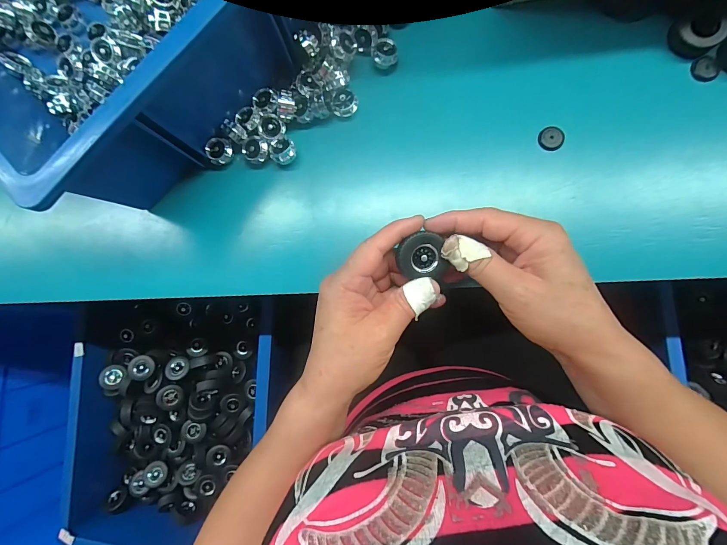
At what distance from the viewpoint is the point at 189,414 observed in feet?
1.679

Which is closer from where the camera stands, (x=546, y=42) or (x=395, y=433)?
(x=395, y=433)

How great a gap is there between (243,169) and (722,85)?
0.439 metres

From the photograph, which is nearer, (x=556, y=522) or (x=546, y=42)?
(x=556, y=522)

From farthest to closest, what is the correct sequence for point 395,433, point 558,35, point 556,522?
point 558,35 → point 395,433 → point 556,522

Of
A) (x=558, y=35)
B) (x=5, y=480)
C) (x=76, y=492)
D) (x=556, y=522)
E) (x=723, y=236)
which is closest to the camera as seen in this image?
(x=556, y=522)

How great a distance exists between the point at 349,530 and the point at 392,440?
65 mm

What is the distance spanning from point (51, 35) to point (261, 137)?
0.827ft

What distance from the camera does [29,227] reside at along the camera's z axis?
352 millimetres

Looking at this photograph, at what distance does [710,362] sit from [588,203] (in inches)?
14.98

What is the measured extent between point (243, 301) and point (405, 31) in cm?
40.9

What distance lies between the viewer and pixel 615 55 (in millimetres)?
315

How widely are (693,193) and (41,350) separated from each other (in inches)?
51.72

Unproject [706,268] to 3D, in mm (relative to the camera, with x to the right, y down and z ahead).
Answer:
(274, -3, 272)

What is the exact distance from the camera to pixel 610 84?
1.031 feet

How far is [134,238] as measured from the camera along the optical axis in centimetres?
33.3

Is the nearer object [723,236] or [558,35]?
[723,236]

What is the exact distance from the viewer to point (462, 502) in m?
0.178

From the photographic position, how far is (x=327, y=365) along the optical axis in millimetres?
228

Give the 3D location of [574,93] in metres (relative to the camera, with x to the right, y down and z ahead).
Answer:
(0.197, -0.167, 0.317)

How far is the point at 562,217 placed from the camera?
11.63 inches

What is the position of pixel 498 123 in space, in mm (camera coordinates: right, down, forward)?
(125, -139, 316)

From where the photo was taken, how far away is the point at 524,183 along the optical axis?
0.302m
